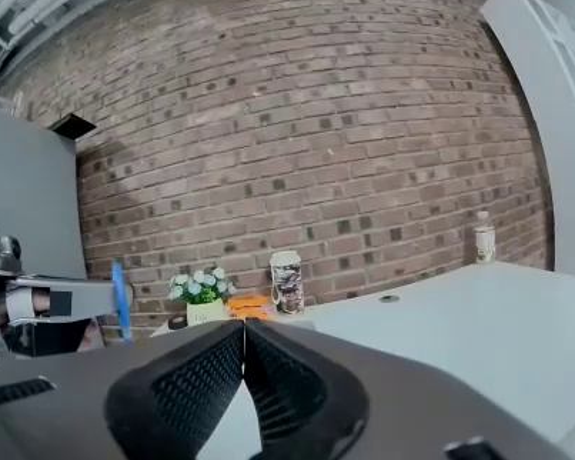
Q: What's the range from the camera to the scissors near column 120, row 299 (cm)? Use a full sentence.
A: The photo places the scissors near column 120, row 299 at a depth of 14.7 cm.
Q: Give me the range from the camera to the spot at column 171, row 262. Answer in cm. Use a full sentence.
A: Along the camera's viewing axis, the spot at column 171, row 262 is 67.4 cm out.
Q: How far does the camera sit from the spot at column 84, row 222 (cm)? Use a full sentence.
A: The spot at column 84, row 222 is at a depth of 64.2 cm.
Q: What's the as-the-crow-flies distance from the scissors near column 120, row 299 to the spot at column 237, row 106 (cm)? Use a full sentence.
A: distance from the scissors near column 120, row 299 to the spot at column 237, row 106 is roughly 70.7 cm
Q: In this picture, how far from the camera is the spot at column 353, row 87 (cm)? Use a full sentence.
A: In this image, the depth of the spot at column 353, row 87 is roughly 67.5 cm.
